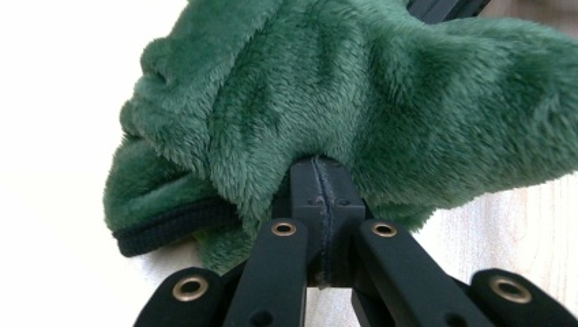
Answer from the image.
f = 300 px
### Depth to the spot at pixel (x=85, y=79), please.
6 in, roughly.

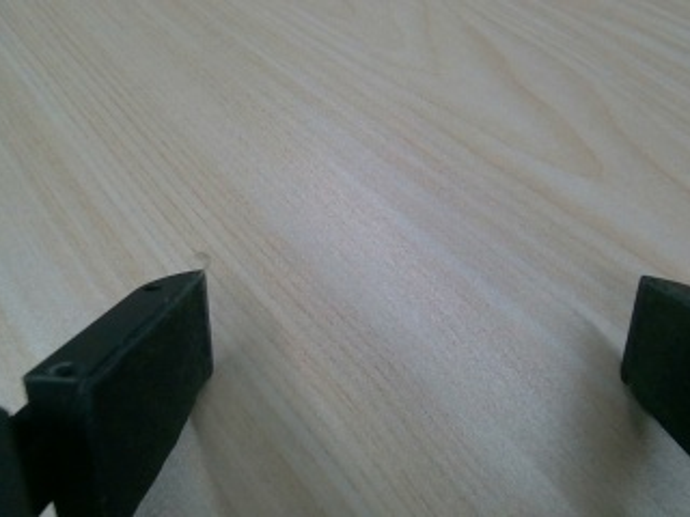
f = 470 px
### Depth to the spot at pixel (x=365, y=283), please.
4 in, roughly.

